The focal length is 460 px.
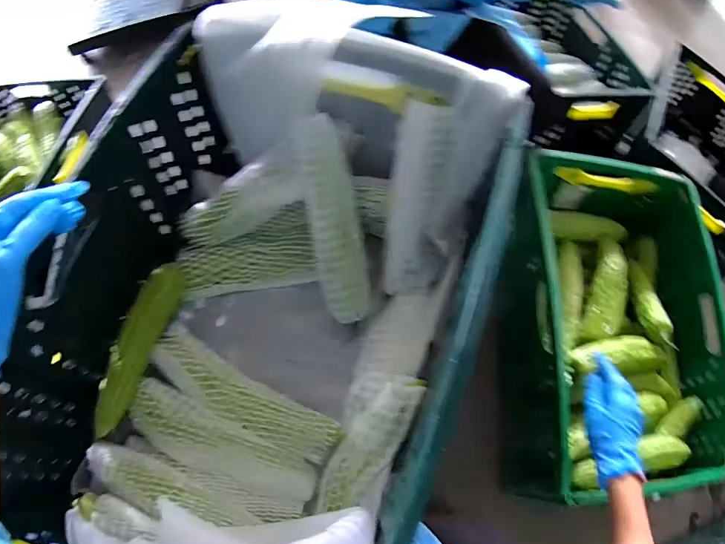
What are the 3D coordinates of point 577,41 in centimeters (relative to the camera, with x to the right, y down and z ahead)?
(61.0, -67.8, 109.1)

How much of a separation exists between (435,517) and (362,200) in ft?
2.425

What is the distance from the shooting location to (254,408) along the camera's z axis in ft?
1.752

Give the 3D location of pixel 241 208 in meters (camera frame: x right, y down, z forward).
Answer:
(-0.156, -0.084, 0.577)

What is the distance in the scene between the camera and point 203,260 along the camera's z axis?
0.594 meters

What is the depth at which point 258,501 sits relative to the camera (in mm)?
484

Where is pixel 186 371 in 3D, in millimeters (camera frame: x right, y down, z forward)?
(-225, 124, 544)

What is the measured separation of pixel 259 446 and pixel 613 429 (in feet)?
1.413

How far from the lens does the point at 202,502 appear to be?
1.480 ft

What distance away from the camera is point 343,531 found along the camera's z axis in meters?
0.341

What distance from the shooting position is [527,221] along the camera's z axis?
0.832 meters

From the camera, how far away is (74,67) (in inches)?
52.38

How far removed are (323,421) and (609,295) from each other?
22.56 inches

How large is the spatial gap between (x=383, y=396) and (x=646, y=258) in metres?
0.722

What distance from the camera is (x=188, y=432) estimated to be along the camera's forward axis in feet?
1.653

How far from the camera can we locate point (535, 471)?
68.9 centimetres

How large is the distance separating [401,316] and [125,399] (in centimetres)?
37.2

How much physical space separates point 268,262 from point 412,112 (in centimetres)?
28.0
